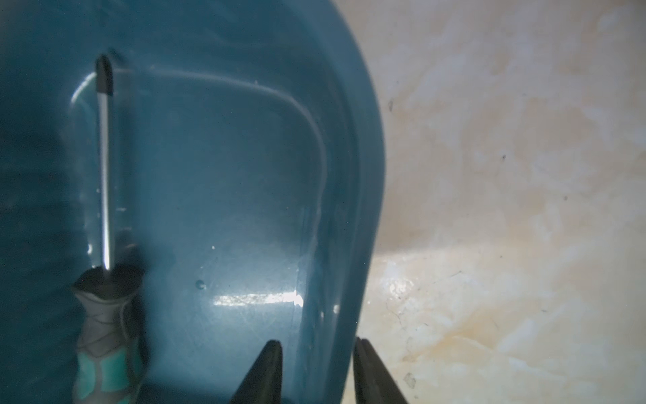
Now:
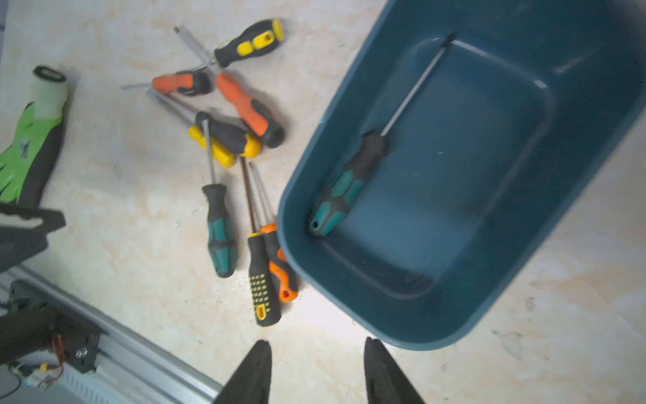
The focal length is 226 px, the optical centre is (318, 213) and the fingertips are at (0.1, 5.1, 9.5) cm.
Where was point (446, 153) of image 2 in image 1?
[228, 243]
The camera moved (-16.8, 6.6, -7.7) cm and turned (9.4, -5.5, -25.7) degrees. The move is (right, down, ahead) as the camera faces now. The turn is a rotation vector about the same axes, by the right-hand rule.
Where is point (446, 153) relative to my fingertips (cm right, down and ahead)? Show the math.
In image 1: (228, 243)
Lens distortion: small
With the camera's turn undone = (228, 243) rotated by (-9.4, 5.5, 25.7) degrees = (238, 242)
Parallax in x = 238 − 446 = -208 px
Pixels from centre = 238 − 318 = -80 px
Depth = (focal length × move right − pixels from centre × move ahead) ÷ parallax = (226 × (-16.8) − (-80) × (-7.7)) ÷ (-208) = (-3796.8 − 616) ÷ (-208) = -4412.8 ÷ (-208) = 21.2 cm
Right of the camera ≈ 12.0 cm
Down from the camera ≈ -5.3 cm
From the fingertips = (right, down, depth) − fingertips = (12.0, -5.3, 21.2) − (0.1, 5.1, 9.5) = (11.9, -10.4, 11.7) cm
Between the fingers? no
